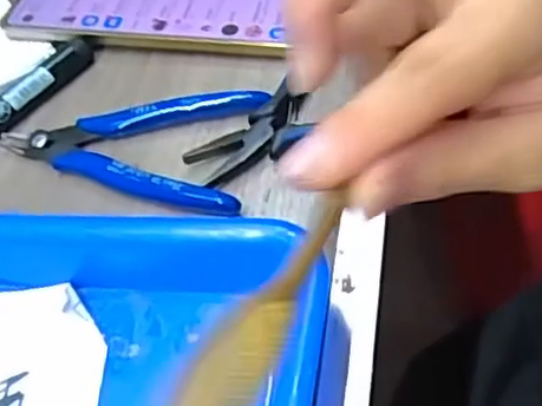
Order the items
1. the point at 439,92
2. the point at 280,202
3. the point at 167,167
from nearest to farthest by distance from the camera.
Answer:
the point at 439,92 < the point at 280,202 < the point at 167,167

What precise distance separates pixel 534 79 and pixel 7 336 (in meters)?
0.233

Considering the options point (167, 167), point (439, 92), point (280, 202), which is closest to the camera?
point (439, 92)

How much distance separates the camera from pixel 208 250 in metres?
0.295

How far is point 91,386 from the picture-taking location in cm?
29.3

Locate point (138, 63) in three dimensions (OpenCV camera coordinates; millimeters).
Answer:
(-69, -76, 395)

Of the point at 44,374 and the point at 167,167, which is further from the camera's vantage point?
the point at 167,167

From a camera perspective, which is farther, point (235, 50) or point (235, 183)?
point (235, 50)

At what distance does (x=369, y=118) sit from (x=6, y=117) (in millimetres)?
255

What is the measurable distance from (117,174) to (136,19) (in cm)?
10.4

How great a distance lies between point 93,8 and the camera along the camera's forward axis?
410mm

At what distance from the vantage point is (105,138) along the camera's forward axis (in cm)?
35.9

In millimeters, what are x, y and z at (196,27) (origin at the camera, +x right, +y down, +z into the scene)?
(-38, -93, 382)

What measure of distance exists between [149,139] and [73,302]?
0.091m

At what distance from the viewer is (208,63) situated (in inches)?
14.95

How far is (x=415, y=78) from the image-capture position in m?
0.161

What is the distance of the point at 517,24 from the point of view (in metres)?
0.161

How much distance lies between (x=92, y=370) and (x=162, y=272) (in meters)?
0.043

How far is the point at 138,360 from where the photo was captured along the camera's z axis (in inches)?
11.66

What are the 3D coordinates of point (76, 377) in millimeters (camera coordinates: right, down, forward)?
(-71, 65, 295)

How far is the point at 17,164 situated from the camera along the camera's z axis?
36.4cm

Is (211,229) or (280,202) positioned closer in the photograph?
(211,229)
